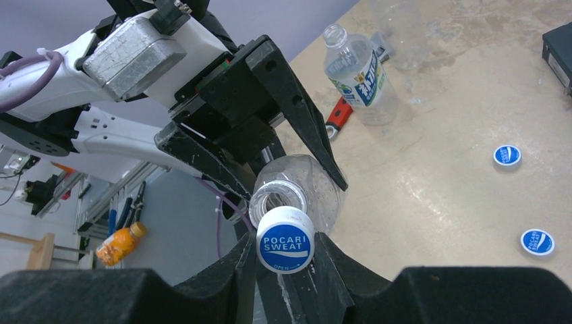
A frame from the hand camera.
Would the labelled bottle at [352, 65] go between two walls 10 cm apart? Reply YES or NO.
YES
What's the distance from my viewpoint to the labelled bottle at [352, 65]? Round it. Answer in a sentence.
The picture puts the labelled bottle at [352, 65] at a depth of 39 cm.
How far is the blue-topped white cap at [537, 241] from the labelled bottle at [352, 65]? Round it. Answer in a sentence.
The segment joining the blue-topped white cap at [537, 241] and the labelled bottle at [352, 65] has a length of 30 cm.
